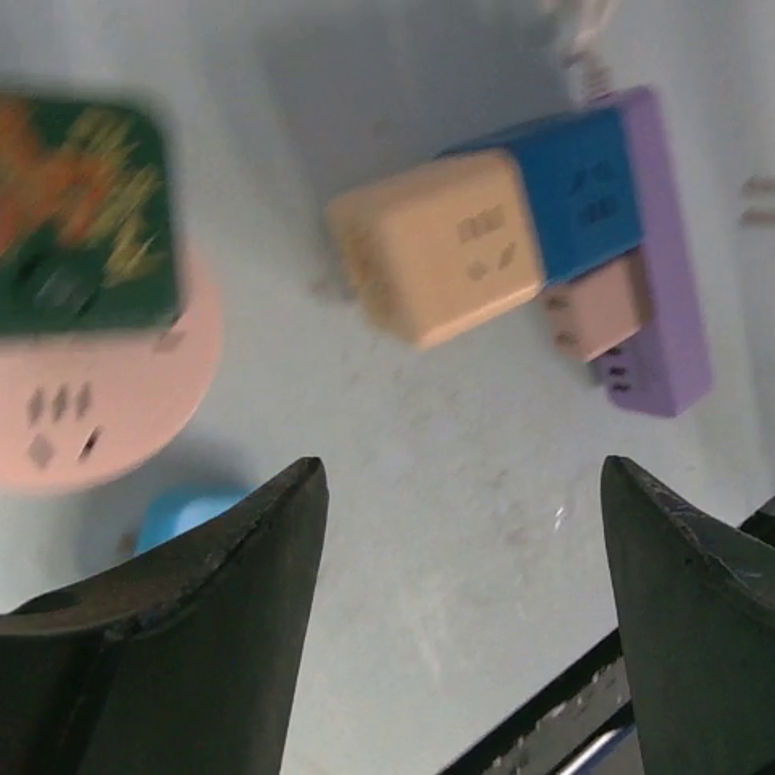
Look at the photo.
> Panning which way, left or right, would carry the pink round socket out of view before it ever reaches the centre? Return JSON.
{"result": "right"}
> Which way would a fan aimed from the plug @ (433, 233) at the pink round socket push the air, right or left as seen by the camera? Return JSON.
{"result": "left"}
